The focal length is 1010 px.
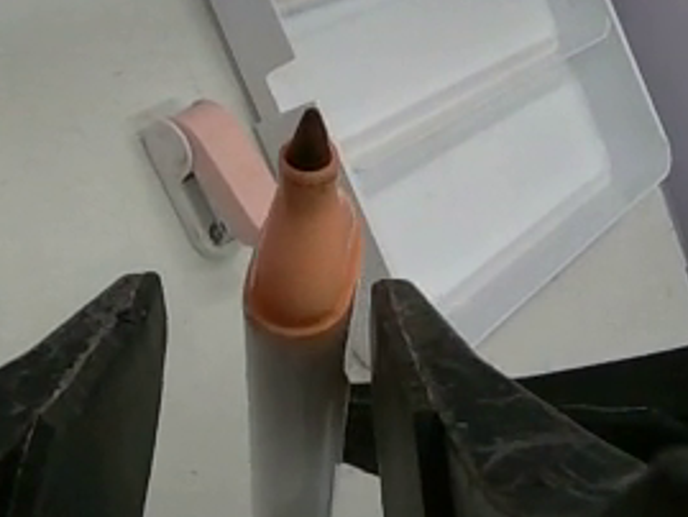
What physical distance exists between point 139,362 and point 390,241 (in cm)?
37.7

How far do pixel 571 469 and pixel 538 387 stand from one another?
0.350 feet

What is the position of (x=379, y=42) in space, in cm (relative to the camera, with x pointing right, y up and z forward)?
(1.9, 11.3, 51.9)

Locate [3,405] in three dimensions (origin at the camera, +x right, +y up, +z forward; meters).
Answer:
(-0.032, -0.014, 0.094)

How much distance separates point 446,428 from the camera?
0.292ft

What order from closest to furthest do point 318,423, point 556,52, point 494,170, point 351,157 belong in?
point 318,423 < point 351,157 < point 494,170 < point 556,52

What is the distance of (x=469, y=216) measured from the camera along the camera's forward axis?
0.548 metres

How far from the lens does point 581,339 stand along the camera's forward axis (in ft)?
2.004

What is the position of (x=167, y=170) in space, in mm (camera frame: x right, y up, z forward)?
(-73, 37, 410)

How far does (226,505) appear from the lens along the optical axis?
41.7cm

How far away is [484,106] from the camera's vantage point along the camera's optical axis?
22.41 inches

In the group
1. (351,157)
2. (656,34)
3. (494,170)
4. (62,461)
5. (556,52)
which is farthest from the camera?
(656,34)

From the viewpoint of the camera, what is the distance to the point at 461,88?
0.556 m

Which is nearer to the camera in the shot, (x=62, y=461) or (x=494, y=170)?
(x=62, y=461)

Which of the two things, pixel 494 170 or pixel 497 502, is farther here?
pixel 494 170

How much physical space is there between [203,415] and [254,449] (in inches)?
10.41

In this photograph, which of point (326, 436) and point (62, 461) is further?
point (326, 436)

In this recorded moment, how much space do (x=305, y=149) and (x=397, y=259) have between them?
1.273 feet

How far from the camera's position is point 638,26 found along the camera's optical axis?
28.99 inches

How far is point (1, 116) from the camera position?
371 mm

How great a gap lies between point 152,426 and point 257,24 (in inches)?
12.53

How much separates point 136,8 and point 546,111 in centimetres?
28.7

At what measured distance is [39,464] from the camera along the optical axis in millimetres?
84
